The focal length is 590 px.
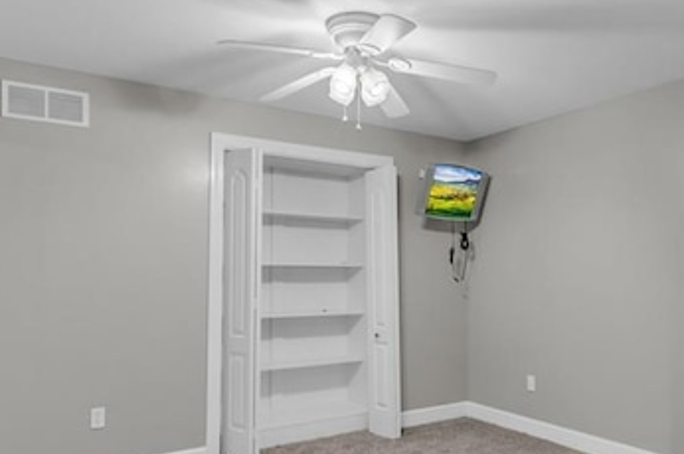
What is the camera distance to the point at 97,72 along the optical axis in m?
3.92

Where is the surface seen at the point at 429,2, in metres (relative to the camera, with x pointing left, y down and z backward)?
(-0.42, -1.03, -2.76)

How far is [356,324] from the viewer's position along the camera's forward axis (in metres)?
5.10

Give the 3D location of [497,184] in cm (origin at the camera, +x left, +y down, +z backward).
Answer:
(-137, -37, -501)

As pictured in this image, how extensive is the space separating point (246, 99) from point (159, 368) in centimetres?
194

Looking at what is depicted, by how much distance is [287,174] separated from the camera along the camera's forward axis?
5.07m

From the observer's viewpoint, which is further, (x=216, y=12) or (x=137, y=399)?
(x=137, y=399)

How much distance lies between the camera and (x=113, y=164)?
13.1 ft

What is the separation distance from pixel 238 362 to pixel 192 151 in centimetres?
148

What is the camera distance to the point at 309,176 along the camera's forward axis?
5150 millimetres

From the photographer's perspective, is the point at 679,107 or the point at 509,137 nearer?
the point at 679,107

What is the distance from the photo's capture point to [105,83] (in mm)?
4008

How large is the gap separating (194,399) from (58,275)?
3.78 ft

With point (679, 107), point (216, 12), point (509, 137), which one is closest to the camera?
point (216, 12)

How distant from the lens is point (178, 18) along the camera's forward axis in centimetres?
307

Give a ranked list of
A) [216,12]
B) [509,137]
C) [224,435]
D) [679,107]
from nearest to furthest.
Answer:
[216,12] < [679,107] < [224,435] < [509,137]

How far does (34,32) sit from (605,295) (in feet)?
12.4

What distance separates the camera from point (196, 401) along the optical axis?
4064 millimetres

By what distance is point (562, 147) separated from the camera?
4.39 metres

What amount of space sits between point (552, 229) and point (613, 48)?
1638mm

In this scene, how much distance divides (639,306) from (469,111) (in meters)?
1.89

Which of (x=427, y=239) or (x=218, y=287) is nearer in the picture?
(x=218, y=287)

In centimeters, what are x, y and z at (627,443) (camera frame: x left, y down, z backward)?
(-195, 148, -367)
